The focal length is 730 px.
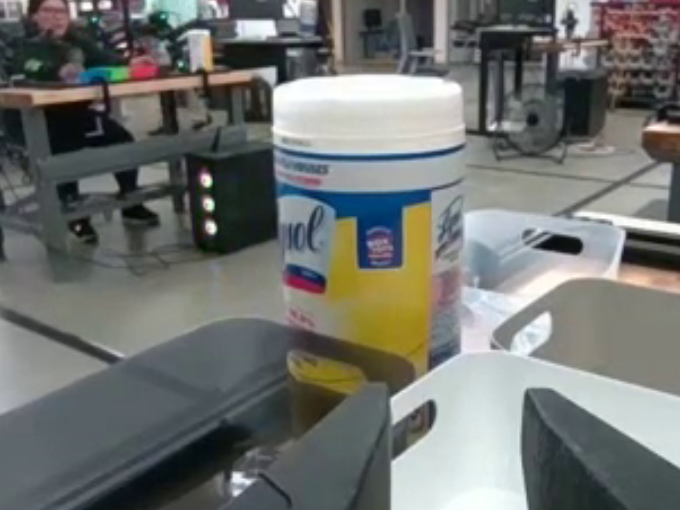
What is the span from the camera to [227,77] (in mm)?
3593

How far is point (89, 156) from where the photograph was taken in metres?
3.250

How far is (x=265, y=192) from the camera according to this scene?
3.652 metres

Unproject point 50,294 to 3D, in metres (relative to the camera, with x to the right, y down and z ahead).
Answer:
(-1.186, 0.169, 3.121)

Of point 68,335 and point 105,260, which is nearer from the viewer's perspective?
point 68,335

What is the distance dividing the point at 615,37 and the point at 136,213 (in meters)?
3.538

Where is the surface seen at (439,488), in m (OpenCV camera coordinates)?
(0.052, 0.121, 0.370)

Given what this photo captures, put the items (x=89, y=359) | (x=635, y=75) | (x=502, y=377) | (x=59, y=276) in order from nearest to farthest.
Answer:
(x=502, y=377), (x=89, y=359), (x=59, y=276), (x=635, y=75)

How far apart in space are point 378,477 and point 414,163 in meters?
0.301

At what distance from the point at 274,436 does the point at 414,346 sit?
0.109m

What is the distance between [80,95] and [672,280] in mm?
2842

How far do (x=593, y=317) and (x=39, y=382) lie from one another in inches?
86.45

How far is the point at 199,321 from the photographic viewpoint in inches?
109.46

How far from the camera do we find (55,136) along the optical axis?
3.307 meters

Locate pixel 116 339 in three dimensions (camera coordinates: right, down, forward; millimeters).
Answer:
(-790, 305, 2663)

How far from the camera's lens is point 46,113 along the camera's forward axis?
10.608 ft

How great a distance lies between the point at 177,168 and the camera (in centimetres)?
375.2

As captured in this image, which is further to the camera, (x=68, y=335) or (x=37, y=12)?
(x=37, y=12)

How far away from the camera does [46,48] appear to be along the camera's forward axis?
3.327 metres

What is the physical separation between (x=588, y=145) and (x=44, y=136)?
3.807 metres

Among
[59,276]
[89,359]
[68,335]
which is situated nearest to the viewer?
[89,359]

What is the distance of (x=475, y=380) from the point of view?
37.4 cm

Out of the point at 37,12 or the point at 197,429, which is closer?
the point at 197,429
